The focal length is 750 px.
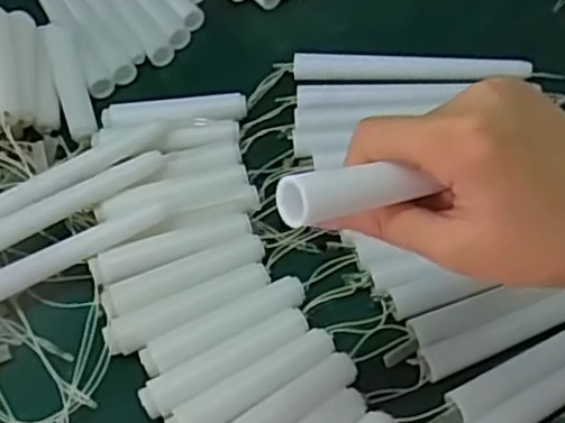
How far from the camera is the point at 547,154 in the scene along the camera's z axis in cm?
24.7

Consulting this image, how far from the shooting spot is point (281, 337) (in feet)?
1.221

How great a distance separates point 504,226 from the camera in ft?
0.819

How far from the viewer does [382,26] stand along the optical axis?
522 millimetres

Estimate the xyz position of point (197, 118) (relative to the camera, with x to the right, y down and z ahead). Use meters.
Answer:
(-0.052, -0.056, 0.458)

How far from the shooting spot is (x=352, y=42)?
51.8 cm

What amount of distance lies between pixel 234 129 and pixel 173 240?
0.083 m

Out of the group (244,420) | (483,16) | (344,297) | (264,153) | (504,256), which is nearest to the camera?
(504,256)

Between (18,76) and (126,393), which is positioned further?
(18,76)

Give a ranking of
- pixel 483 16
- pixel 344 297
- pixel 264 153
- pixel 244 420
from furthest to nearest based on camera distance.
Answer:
pixel 483 16 → pixel 264 153 → pixel 344 297 → pixel 244 420

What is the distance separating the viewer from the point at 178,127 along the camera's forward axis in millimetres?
452

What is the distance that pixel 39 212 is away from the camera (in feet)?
1.384

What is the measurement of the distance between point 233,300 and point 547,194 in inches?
7.48

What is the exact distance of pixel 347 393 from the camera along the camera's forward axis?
0.353 meters

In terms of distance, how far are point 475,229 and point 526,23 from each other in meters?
0.297

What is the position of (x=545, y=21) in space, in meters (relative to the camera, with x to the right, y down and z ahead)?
(0.176, -0.127, 0.500)

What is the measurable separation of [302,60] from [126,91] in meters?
0.120

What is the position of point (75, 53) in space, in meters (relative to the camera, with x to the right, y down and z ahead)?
(-0.135, -0.103, 0.498)

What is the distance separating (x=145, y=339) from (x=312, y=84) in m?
0.192

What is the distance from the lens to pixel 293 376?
359 mm

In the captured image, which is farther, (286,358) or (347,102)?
(347,102)

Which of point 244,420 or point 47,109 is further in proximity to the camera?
point 47,109

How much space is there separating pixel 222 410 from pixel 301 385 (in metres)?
0.039
